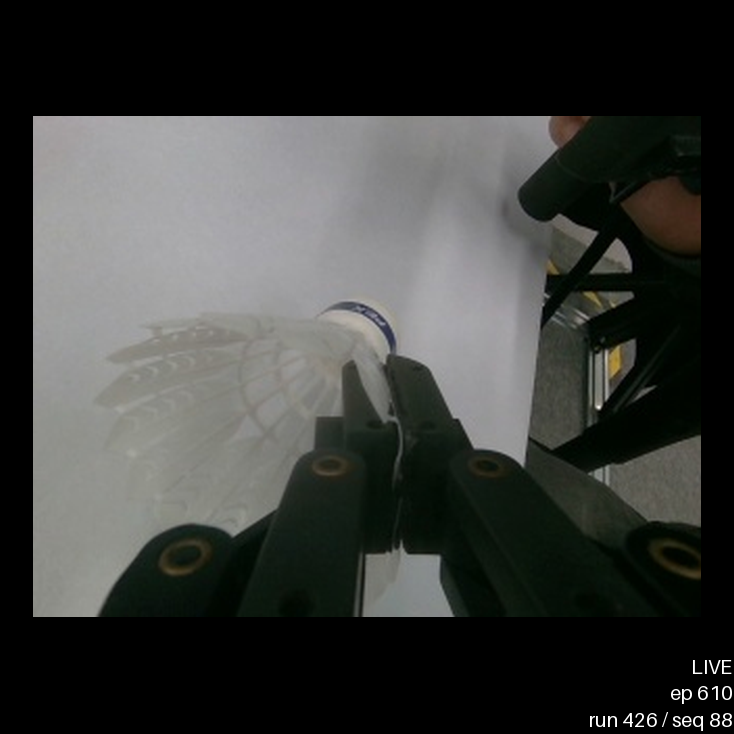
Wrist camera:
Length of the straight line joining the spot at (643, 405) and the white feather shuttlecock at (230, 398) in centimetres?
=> 43.2 cm
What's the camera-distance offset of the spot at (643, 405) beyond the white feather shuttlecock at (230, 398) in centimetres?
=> 30.4 cm
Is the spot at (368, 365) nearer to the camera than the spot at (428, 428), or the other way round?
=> The spot at (428, 428)
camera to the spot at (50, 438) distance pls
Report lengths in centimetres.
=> 12.1 cm
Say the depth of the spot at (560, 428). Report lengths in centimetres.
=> 127.6 cm
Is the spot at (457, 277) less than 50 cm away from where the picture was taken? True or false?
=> True
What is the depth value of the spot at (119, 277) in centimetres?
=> 14.6 cm
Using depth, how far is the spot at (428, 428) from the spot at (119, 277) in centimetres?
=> 11.9 cm
